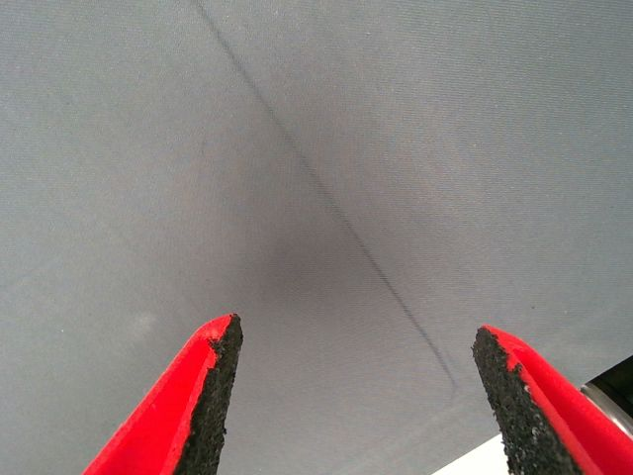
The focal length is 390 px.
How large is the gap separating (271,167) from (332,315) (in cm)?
9.2

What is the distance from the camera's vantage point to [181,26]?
0.553 feet

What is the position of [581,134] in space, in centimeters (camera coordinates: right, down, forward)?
(14.4, -6.0, 21.3)

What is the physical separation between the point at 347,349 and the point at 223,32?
183mm

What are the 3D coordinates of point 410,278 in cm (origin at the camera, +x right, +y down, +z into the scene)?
(5.2, 2.2, 22.6)

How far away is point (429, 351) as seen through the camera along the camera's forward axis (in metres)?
0.245

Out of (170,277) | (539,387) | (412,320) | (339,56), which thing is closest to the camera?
(539,387)

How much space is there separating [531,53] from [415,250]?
0.118m

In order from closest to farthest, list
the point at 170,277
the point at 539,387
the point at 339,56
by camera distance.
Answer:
the point at 539,387 → the point at 339,56 → the point at 170,277

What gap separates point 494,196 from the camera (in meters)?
0.217

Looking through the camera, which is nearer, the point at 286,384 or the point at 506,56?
the point at 506,56

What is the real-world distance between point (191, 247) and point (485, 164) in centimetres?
16.4

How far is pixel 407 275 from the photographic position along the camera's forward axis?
22.5 centimetres

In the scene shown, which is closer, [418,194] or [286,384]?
[418,194]

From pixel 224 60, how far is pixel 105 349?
16.6 centimetres

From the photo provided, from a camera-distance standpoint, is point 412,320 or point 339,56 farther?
point 412,320

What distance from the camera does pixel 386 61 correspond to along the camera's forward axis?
0.186 metres

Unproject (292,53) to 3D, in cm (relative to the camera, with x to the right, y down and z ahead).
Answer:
(-1.4, -8.8, 17.8)

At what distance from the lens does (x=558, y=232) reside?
231mm

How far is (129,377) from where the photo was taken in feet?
0.720

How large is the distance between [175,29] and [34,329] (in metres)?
0.170

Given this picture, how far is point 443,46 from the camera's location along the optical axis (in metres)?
0.187

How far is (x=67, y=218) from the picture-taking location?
0.188 metres
